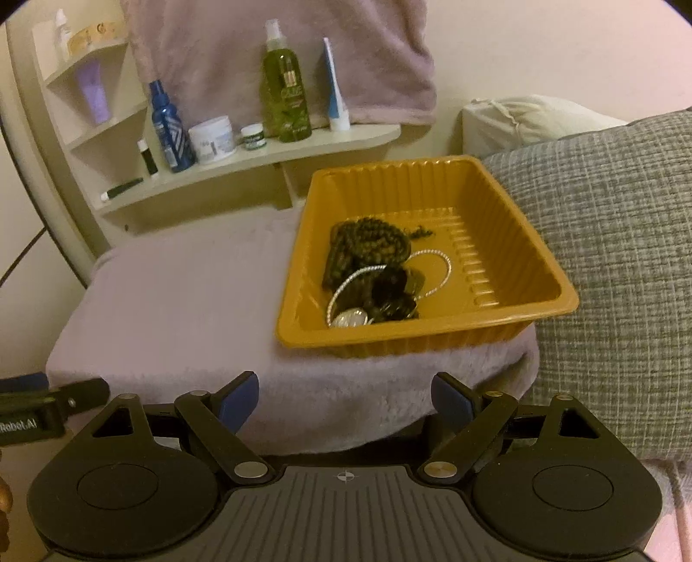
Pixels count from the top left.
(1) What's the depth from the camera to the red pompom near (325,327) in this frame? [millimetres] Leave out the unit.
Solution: Not in the image.
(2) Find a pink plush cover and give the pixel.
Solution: (182,294)
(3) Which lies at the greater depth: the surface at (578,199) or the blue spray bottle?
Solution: blue spray bottle
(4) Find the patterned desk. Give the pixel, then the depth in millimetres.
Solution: Not in frame.
